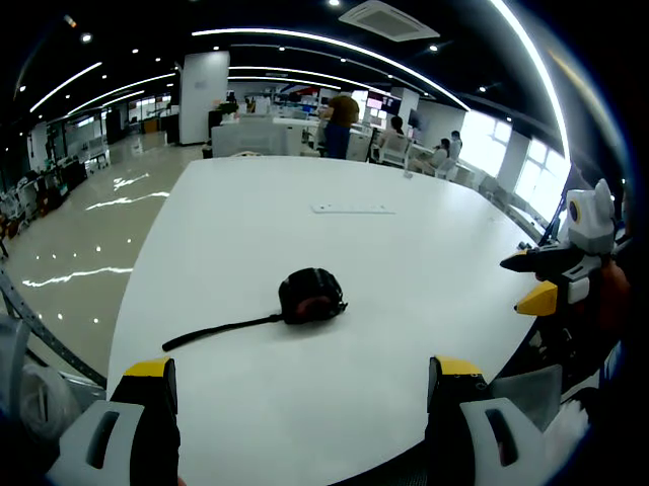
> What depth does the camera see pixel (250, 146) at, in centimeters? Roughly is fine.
102 centimeters
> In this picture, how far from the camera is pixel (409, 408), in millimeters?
225 millimeters
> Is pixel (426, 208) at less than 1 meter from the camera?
yes
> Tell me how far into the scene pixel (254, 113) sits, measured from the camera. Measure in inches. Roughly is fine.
103 inches
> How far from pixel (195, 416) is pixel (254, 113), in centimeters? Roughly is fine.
345 centimeters
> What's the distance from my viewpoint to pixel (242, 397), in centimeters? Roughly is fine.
22 centimeters
